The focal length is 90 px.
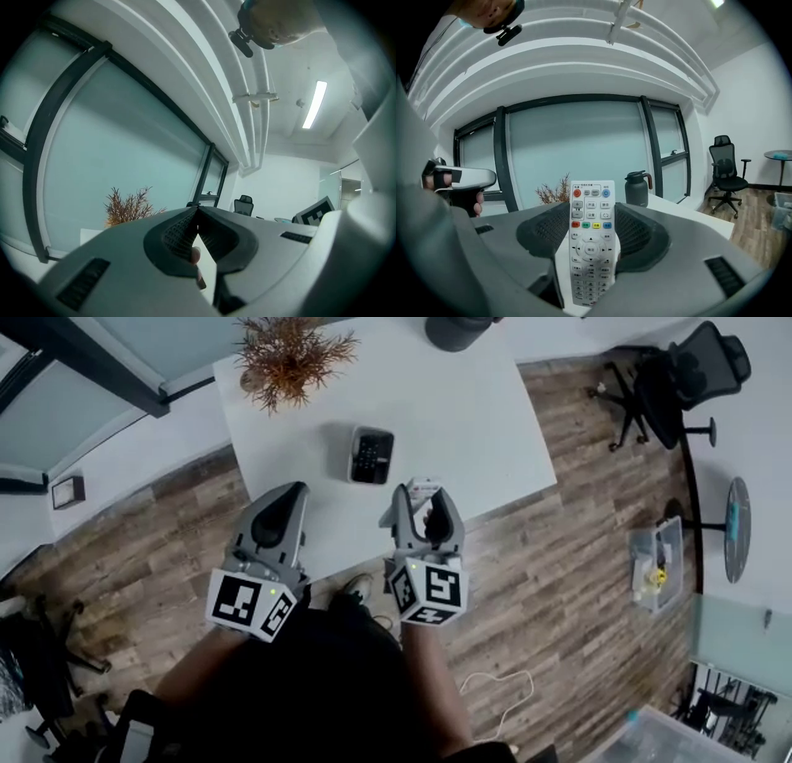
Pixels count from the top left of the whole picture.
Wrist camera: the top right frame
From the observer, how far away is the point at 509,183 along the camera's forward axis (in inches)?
28.45

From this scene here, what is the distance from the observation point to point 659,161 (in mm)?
1011

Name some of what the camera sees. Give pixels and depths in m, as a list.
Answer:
- white remote control (591, 241): 0.078 m

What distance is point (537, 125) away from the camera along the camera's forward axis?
2.752 ft

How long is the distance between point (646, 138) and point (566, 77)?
1.082 metres

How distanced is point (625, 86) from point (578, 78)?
49.6cm

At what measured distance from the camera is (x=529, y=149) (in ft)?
2.683

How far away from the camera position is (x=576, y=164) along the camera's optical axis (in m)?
0.906

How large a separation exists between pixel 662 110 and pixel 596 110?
3.643 ft

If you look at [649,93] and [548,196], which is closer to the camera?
[548,196]

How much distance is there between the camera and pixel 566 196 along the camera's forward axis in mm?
389

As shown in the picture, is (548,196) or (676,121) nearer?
(548,196)

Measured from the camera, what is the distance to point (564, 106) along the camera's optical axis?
0.900m

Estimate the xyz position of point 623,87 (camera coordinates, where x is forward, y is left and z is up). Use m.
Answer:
(0.850, -0.319, 0.753)

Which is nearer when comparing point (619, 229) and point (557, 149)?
point (619, 229)

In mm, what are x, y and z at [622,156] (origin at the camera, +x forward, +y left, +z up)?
(1009, -320, 17)

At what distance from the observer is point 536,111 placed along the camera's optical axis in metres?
0.837

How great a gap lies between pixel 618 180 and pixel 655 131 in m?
0.752
